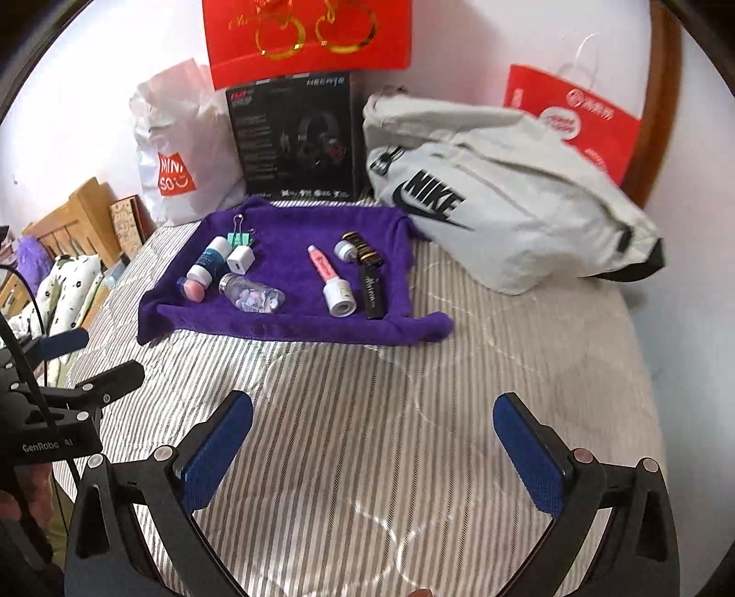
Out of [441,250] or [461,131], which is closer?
[461,131]

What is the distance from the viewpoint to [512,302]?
0.330 meters

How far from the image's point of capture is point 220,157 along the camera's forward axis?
389mm

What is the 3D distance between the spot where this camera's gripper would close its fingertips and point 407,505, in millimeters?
143

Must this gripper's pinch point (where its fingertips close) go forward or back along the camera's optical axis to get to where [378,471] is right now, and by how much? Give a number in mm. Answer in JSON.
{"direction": "forward", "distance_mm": 86}

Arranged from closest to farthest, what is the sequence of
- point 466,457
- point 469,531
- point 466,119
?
point 469,531 < point 466,457 < point 466,119

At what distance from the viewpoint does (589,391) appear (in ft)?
0.816

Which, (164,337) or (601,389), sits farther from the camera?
(164,337)

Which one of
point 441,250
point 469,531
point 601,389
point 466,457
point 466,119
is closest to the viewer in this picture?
point 469,531

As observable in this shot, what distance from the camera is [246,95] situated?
0.316 m

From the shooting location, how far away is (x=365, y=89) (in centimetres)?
35.5

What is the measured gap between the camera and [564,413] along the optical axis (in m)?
0.237

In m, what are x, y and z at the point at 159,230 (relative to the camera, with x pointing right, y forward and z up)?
(-0.465, 0.465, 0.178)

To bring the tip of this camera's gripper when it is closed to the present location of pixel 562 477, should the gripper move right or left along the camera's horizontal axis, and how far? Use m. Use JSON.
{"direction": "right", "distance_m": 0.052}

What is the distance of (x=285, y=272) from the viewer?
359mm

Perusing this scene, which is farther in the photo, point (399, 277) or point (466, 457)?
point (399, 277)

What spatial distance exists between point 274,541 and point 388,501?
0.352ft

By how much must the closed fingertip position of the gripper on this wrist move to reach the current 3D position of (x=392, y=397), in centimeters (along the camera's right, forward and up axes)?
(1.6, 12.9, -4.4)

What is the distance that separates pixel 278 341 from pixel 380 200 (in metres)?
0.277

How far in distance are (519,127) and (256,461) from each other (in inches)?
17.95

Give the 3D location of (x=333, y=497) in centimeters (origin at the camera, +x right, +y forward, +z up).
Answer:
(-3.3, 20.0, -15.6)

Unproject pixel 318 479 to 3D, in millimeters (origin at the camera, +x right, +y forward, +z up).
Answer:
(-48, 209, -143)

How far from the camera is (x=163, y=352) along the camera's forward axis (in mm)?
287

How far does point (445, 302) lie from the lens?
330 mm

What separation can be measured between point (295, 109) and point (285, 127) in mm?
37

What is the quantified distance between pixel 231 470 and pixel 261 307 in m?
0.183

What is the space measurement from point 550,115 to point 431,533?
51.7 centimetres
